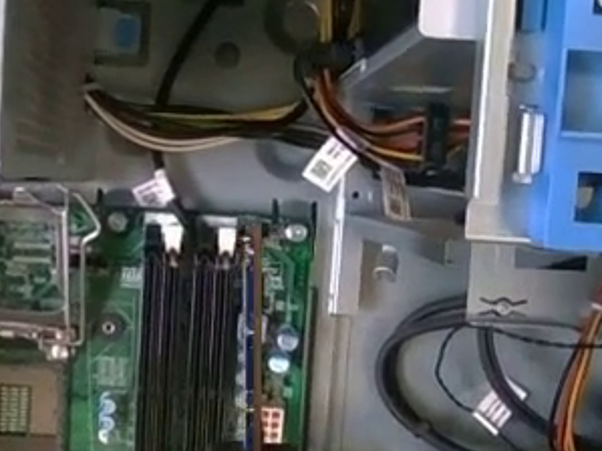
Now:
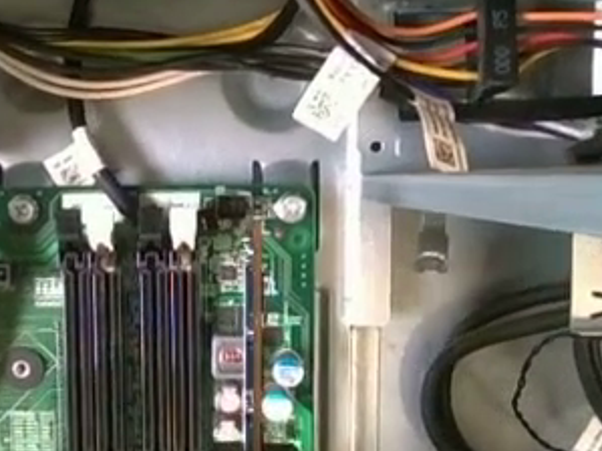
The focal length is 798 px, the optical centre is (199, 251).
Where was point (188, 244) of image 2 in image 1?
[228, 252]
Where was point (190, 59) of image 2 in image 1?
[236, 130]
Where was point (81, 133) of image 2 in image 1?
[161, 173]
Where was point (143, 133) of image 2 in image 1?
[200, 174]
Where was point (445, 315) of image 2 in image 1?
[394, 311]
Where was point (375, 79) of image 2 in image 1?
[356, 156]
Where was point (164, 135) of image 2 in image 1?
[213, 176]
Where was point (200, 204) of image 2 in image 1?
[238, 226]
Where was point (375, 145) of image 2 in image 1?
[355, 194]
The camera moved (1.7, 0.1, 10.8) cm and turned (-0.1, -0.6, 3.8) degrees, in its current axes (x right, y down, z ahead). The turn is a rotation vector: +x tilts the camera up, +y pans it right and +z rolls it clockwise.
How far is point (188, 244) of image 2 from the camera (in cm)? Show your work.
Match in image 1: (228, 252)
Lens distortion: small
Without the rotation = (228, 252) rotated by (0.1, 0.6, -3.8) degrees = (236, 248)
Disparity in x = 236 − 188 = 48 px
Pixels from centre = 236 − 199 = 37 px
Depth = (focal length × move right − pixels from centre × move ahead) ÷ disparity = (798 × 1.7 − 37 × 10.8) ÷ 48 = (1356.6 − 399.6) ÷ 48 = 957 ÷ 48 = 19.9 cm
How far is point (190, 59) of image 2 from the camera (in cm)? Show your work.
Match in image 1: (236, 130)
Lens distortion: small
Without the rotation = (236, 130) rotated by (0.1, 0.6, -3.8) degrees = (236, 126)
Disparity in y = 126 − 59 = 67 px
Pixels from centre = 126 − 251 = -125 px
Depth = (focal length × move down − pixels from centre × move ahead) ÷ disparity = (798 × 0.1 − (-125) × 10.8) ÷ 67 = (79.8 − (-1350)) ÷ 67 = 1429.8 ÷ 67 = 21.3 cm
